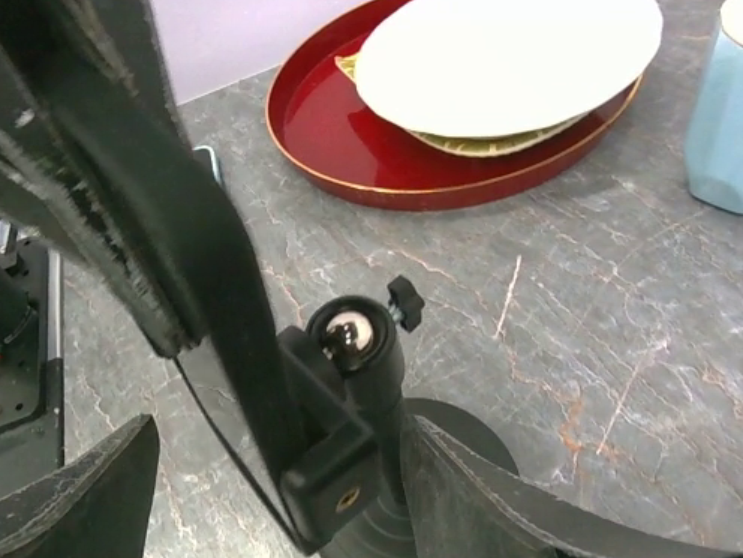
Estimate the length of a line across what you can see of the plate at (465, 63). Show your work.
Physical span ≈ 19.9 cm
Edges: (357, 63), (647, 63)
Span in pixels = 647 − 357 = 290 px
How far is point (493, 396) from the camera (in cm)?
33.8
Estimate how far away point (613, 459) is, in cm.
30.1
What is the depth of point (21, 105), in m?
0.100
